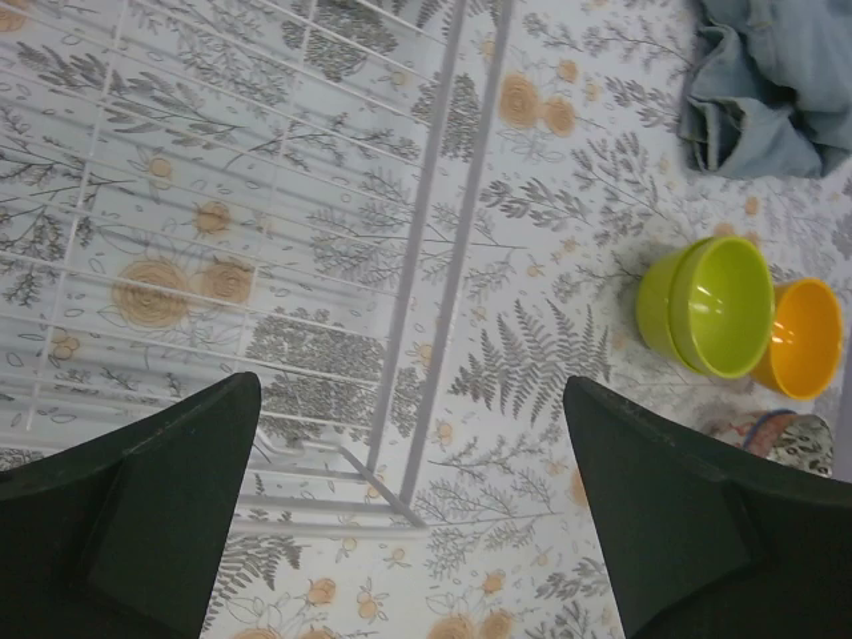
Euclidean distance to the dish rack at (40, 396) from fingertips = 0.236 m
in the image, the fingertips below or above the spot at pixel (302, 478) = above
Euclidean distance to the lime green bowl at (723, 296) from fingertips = 0.397 m
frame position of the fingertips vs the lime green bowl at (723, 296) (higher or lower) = lower
